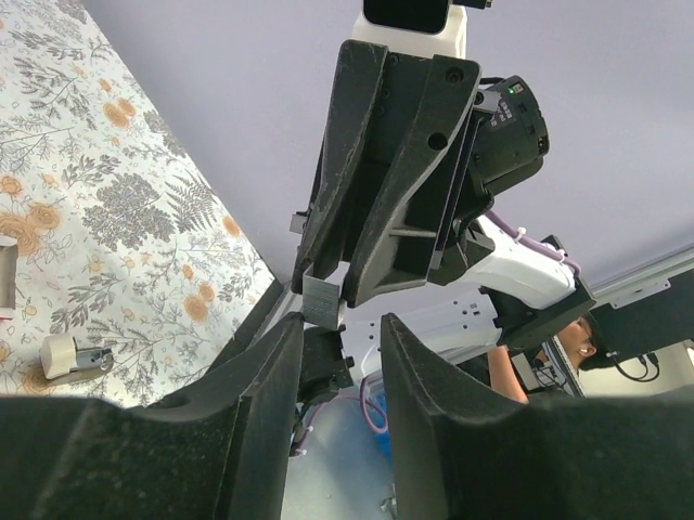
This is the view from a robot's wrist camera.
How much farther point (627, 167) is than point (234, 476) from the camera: 24.5 inches.
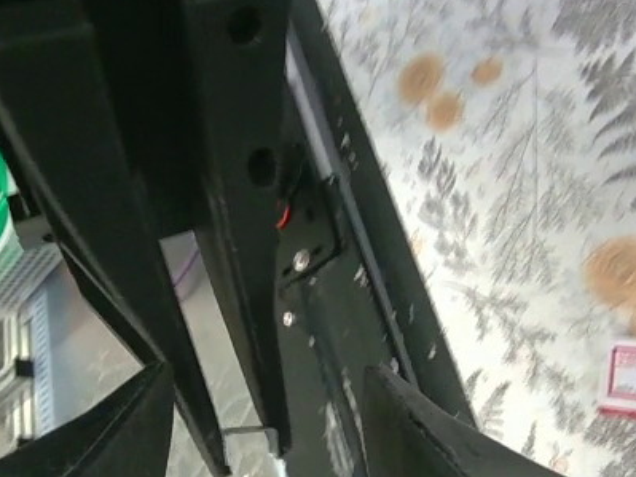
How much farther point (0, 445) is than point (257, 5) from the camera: 25.3 inches.
